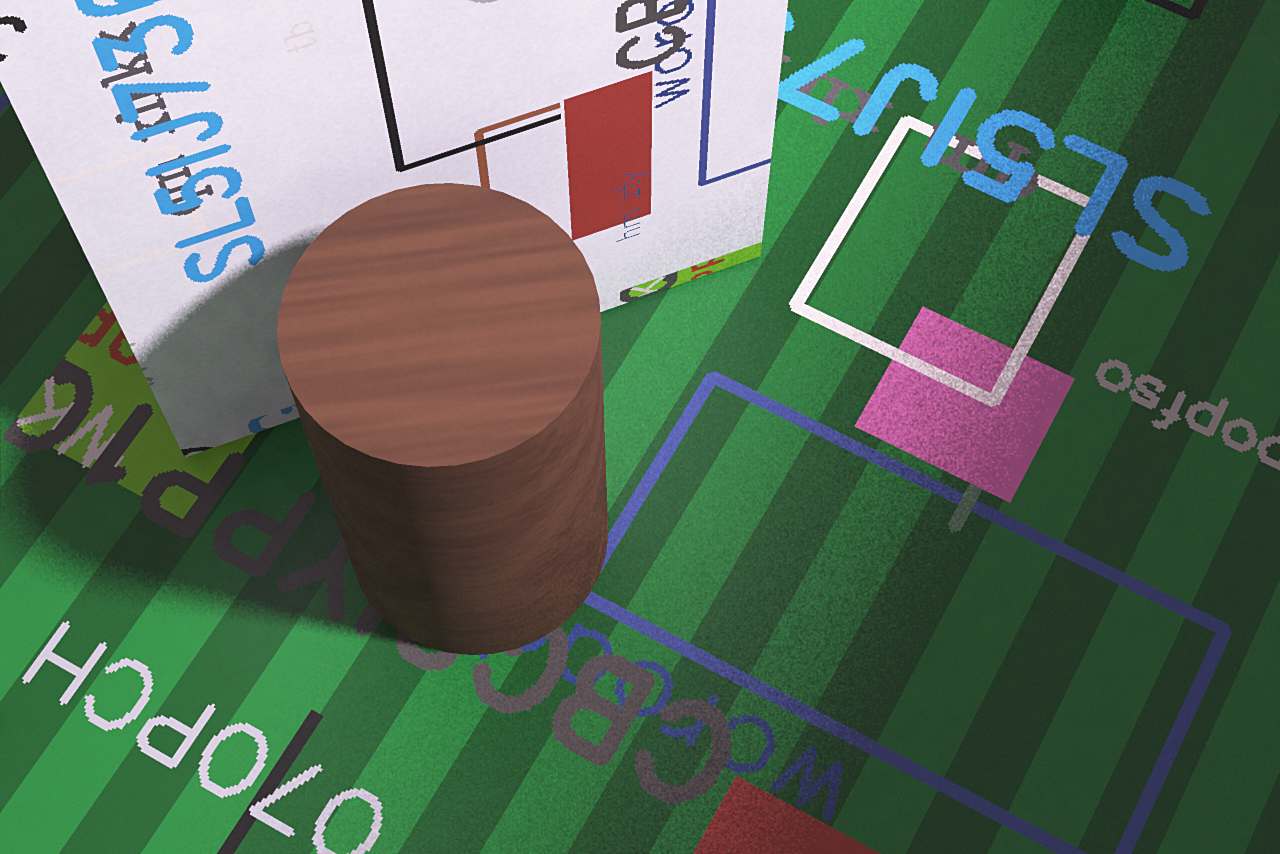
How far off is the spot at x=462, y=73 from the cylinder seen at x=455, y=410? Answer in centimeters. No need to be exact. 4
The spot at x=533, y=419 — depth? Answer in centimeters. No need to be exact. 23
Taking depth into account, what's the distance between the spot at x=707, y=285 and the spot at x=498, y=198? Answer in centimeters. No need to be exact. 8
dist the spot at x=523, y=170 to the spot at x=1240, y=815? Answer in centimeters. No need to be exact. 14
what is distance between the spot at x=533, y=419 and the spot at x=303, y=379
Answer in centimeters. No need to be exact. 3
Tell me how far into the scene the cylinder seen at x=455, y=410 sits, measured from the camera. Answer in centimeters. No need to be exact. 24
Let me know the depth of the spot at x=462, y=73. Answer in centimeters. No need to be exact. 25
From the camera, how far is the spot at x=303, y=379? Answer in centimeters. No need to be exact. 24
